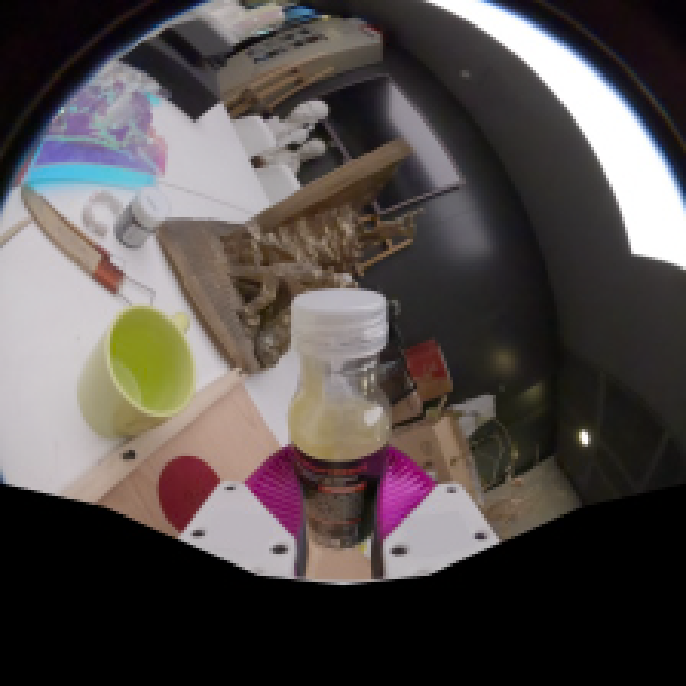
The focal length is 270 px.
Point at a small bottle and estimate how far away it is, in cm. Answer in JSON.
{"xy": [338, 414], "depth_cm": 9.6}
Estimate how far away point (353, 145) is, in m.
1.909
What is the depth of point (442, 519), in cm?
7.3
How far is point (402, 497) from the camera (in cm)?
9.2
